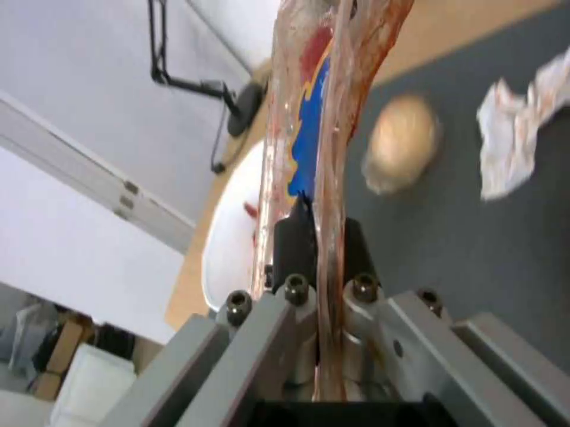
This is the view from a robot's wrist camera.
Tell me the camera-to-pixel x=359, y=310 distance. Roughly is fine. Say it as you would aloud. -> ninety-three millimetres
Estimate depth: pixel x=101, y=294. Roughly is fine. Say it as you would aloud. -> one thousand sixty-two millimetres
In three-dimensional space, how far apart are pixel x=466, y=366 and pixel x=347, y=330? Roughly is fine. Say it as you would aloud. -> forty millimetres
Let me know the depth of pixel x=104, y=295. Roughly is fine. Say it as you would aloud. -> one thousand sixty-five millimetres
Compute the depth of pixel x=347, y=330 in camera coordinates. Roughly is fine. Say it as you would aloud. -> ninety-eight millimetres
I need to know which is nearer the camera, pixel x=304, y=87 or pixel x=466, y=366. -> pixel x=466, y=366
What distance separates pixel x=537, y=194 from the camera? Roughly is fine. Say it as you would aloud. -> two hundred fifty-five millimetres
